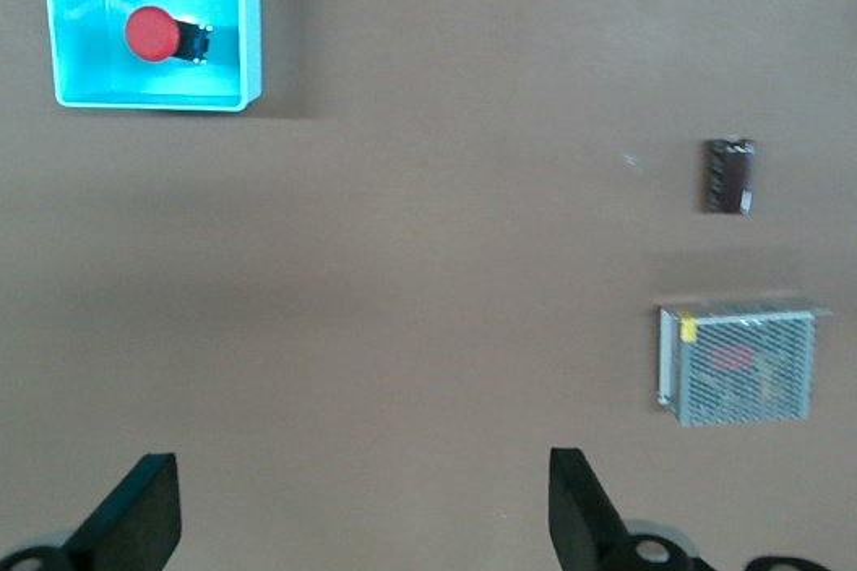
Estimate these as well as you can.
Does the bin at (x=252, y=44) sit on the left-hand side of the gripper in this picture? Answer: yes
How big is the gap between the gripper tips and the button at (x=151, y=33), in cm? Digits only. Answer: 38.7
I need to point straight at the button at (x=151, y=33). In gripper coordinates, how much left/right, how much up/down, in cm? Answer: left 17.3; up 17.5
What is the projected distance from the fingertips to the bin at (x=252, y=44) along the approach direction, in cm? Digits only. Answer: 33.6
